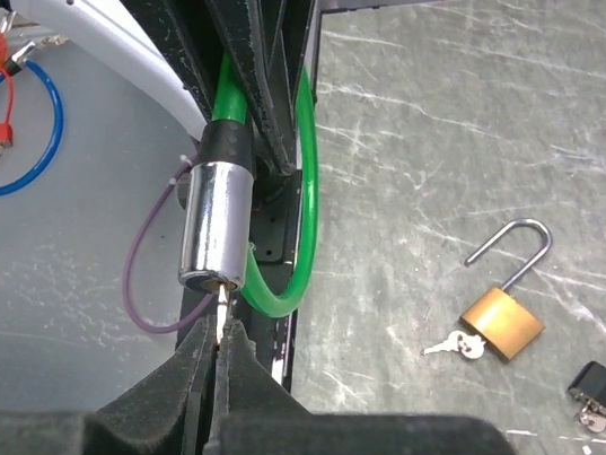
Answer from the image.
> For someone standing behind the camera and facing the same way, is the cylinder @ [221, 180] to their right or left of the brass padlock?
left
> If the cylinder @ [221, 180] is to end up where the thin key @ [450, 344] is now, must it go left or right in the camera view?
right
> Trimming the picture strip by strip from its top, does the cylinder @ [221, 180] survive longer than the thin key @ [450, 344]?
no
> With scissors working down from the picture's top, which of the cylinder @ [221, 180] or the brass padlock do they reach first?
the cylinder
